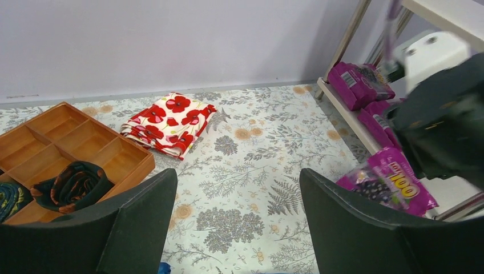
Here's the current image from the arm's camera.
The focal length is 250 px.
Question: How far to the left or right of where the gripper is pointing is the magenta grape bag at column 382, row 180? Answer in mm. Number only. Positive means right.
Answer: 271

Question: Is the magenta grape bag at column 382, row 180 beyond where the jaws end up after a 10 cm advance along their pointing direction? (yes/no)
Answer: yes

